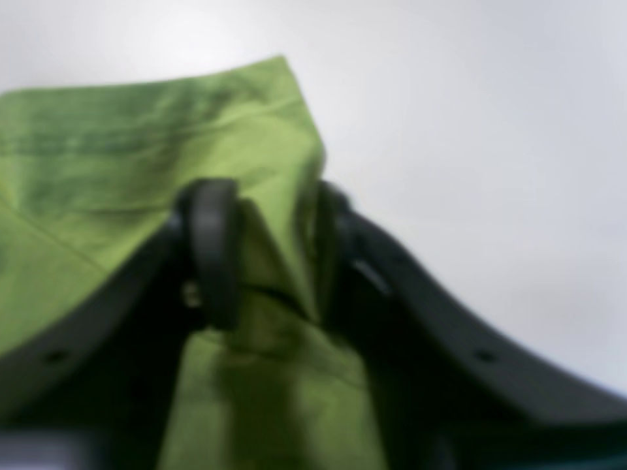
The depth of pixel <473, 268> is 0.117 meters.
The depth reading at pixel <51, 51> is 0.124 meters.
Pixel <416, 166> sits 0.119 meters from the camera.
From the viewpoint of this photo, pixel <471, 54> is 0.121 meters away.
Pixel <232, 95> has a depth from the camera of 0.119 meters.
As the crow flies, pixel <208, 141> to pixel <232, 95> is 0.018 meters.
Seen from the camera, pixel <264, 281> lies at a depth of 0.109 meters.
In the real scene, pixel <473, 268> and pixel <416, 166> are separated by 0.036 meters, point to point.
